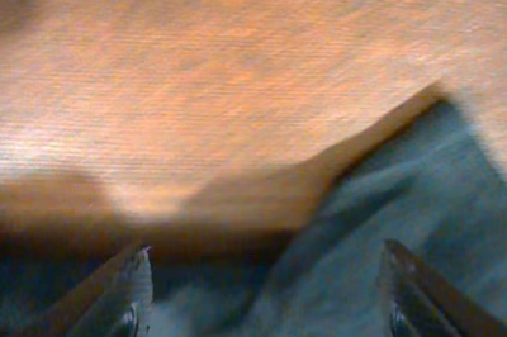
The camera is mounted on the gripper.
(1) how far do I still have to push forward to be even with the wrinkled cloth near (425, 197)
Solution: 6.9 cm
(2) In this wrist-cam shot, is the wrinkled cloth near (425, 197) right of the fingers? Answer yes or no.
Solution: yes
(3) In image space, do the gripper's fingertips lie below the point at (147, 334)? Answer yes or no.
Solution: no
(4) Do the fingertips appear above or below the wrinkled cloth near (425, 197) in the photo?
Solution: below
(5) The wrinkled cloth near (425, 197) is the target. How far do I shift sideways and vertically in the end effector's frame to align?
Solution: right 6.7 cm and down 3.3 cm
